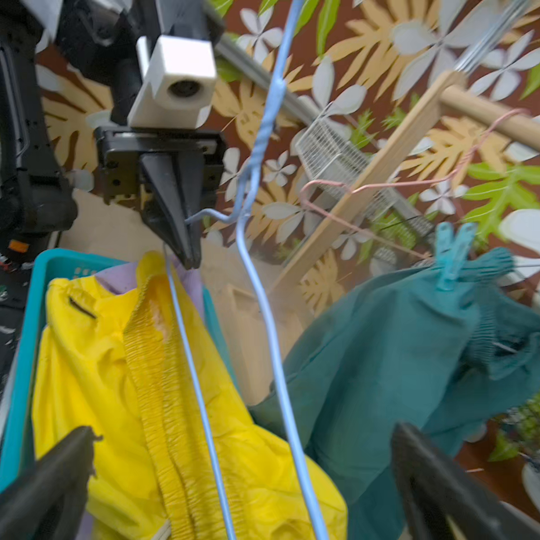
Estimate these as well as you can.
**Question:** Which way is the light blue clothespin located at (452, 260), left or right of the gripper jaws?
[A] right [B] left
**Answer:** A

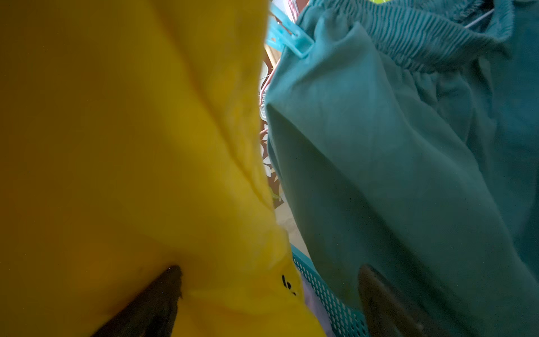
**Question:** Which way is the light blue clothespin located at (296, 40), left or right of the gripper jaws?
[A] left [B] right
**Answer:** B

